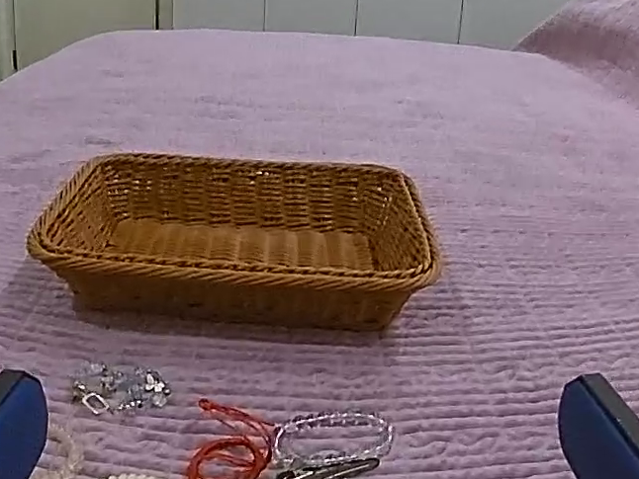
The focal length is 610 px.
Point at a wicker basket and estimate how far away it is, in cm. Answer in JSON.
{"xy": [236, 281], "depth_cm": 37.7}
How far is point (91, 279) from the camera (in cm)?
39.7
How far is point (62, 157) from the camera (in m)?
0.697
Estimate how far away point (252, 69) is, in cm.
115.7
